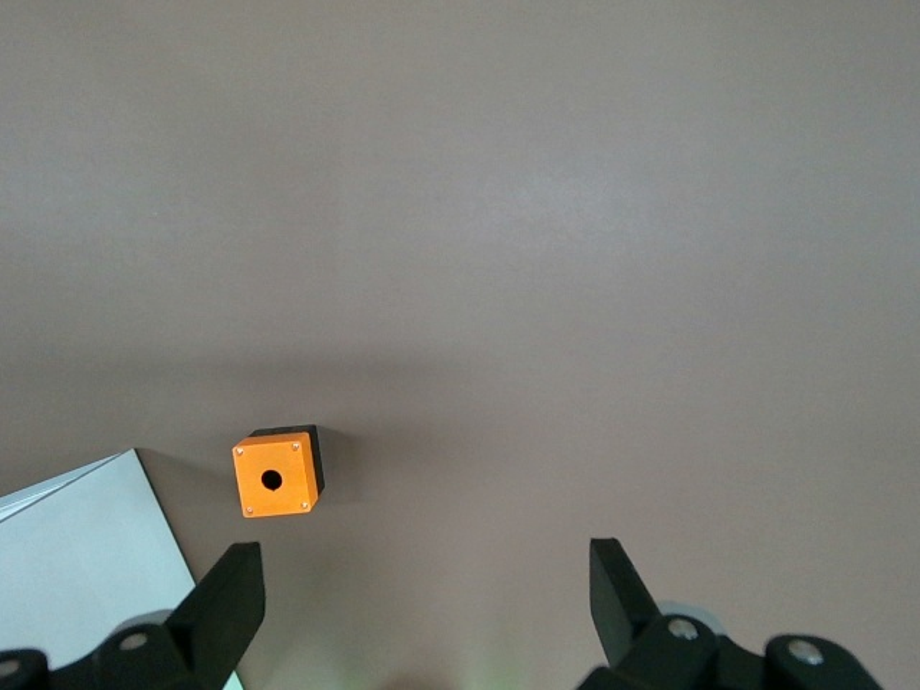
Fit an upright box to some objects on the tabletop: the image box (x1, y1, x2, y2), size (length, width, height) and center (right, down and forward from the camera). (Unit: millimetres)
- orange and black cube: [233, 426, 325, 518]; [84, 80, 63]; [-188, 129, 600] mm

